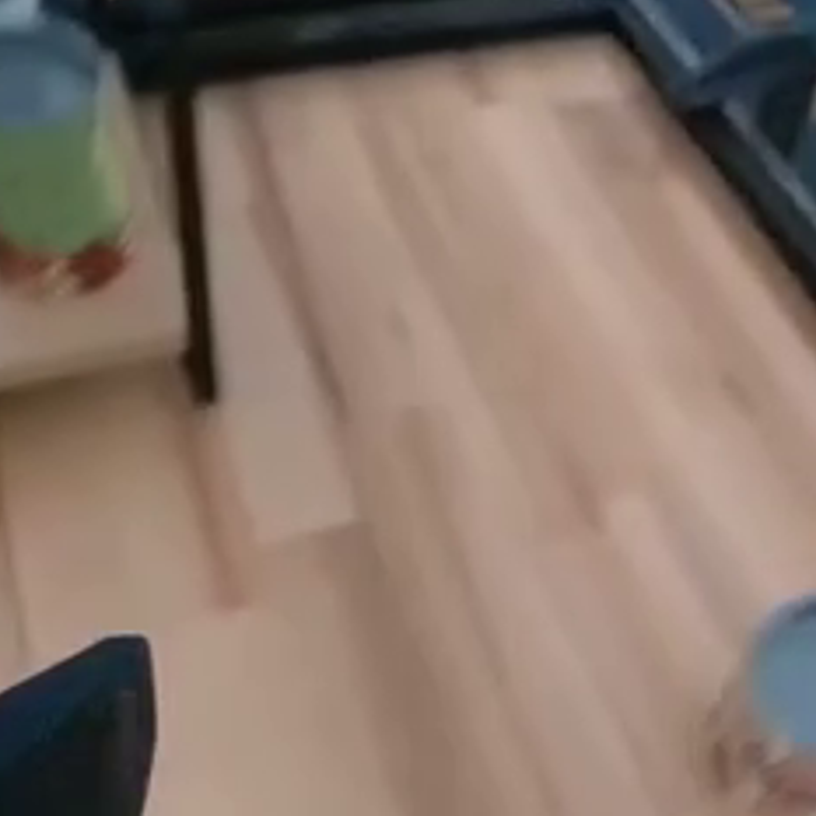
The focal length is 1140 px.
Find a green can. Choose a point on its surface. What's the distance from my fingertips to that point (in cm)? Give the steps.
Where the fingertips would meet: pixel (558, 679), depth: about 10.9 cm
Green can: pixel (19, 78), depth: about 41.4 cm
Forward = object depth - fingertip depth = 41.4 - 10.9 = 30.5 cm
Right of the fingertips: about -16.7 cm
Down from the fingertips: about -16.7 cm
Straight-line distance = sqrt(forward^2 + right^2 + down^2) = sqrt(30.5^2 + (-16.7)^2 + (-16.7)^2) = 38.6 cm
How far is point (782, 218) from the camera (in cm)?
58.8
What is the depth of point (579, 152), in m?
0.628
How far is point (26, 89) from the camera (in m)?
0.413
